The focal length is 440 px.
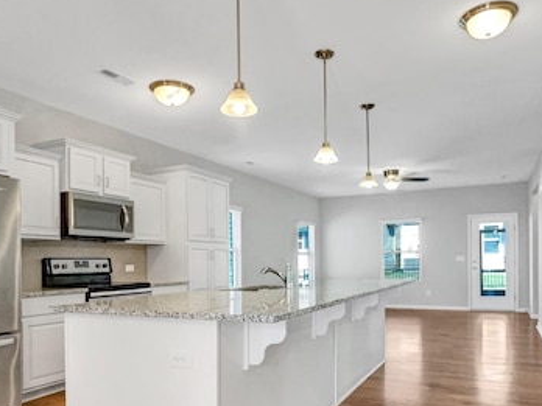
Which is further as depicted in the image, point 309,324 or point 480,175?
point 480,175

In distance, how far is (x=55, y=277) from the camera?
13.3 feet

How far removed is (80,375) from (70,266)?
221 cm

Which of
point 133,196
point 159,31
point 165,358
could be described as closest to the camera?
point 165,358

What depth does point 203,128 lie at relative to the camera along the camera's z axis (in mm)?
5293

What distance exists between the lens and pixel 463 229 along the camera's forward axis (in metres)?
9.30

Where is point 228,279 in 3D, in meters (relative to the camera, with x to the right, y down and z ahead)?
(-0.58, 1.06, 5.98)

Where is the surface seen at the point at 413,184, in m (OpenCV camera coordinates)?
(2.88, -0.33, 9.02)

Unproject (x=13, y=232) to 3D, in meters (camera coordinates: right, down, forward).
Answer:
(-1.87, 0.23, 3.26)

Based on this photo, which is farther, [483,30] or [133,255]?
[133,255]

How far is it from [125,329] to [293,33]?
7.25 feet

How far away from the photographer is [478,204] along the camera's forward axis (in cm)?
924

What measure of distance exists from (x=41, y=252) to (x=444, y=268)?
7.92 metres

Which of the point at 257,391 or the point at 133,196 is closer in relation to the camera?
the point at 257,391

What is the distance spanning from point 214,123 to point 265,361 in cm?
341

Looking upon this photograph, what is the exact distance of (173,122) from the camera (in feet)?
16.7

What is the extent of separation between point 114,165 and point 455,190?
24.2 ft

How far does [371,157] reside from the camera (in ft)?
21.9

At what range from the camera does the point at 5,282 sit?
315 cm

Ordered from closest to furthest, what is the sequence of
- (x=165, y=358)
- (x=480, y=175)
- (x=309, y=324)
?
(x=165, y=358) < (x=309, y=324) < (x=480, y=175)

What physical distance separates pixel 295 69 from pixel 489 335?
4.75 metres

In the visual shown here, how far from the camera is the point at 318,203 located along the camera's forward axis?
35.3 feet

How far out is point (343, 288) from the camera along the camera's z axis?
3.20 m
